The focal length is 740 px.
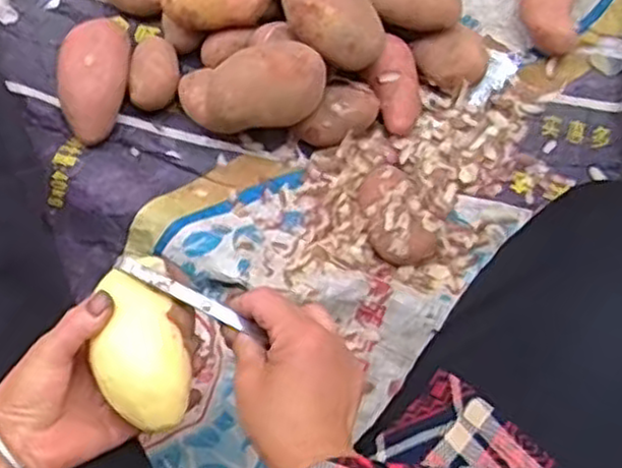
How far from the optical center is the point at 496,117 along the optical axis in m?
0.837

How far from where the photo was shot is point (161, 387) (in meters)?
0.452

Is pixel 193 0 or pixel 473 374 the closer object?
pixel 473 374

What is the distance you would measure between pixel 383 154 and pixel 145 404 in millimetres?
451

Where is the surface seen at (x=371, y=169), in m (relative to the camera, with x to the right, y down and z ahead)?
(0.067, -0.071, 0.818)

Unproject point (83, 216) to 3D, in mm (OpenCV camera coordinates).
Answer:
(-251, -20, 806)

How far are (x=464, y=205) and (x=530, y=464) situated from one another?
1.427 feet

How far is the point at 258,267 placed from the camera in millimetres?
789

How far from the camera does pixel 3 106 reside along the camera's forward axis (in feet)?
2.451

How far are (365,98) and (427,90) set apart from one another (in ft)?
0.261

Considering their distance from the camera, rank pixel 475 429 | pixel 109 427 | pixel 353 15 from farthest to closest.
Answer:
pixel 353 15 → pixel 109 427 → pixel 475 429

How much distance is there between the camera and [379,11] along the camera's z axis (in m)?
0.793

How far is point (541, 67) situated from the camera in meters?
0.851

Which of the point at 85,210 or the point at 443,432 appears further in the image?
the point at 85,210

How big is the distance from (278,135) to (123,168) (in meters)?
0.179

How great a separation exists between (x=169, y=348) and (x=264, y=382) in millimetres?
66

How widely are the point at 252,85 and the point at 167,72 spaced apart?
0.127m

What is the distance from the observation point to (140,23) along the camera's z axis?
871 millimetres

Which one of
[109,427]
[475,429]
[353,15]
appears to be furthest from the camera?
[353,15]

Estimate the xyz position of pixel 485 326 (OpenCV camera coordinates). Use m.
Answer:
(0.113, 0.060, 0.484)

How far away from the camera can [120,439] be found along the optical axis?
50.8 cm

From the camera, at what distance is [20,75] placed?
862 millimetres

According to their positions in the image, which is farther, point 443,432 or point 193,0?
point 193,0
